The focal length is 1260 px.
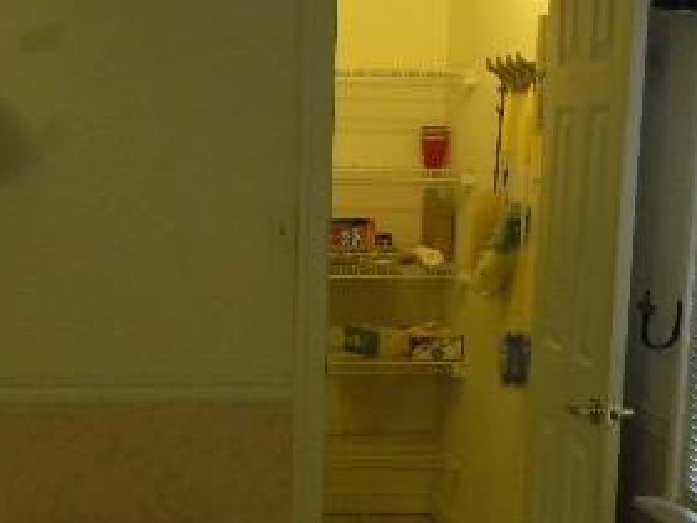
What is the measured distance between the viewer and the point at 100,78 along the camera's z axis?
10.6ft

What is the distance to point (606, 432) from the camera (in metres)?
2.92

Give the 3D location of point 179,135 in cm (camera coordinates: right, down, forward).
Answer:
(-44, -33, 329)

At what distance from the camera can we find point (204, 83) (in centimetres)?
330

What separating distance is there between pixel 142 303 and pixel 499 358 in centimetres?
156

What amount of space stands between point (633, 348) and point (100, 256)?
1370 mm

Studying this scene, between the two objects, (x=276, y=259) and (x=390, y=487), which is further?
(x=390, y=487)

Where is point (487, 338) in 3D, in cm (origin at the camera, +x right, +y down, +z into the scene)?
(50, 28, 462)

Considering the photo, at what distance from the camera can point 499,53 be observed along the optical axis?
4493mm

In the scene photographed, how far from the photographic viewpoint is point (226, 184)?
333cm

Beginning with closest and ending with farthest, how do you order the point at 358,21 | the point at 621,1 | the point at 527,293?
the point at 621,1 < the point at 527,293 < the point at 358,21

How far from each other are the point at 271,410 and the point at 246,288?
13.4 inches

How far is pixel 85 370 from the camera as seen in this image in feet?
10.8

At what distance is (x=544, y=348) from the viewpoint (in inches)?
131

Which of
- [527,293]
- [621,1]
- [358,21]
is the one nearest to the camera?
[621,1]

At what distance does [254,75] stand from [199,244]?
46cm

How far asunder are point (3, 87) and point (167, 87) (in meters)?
0.42

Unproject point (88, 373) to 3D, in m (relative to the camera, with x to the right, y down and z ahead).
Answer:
(-0.69, 0.30, 3.30)

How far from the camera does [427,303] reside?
5131mm

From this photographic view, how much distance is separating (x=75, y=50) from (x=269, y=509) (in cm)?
133

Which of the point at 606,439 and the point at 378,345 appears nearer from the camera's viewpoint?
the point at 606,439

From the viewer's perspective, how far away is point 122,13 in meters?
3.24
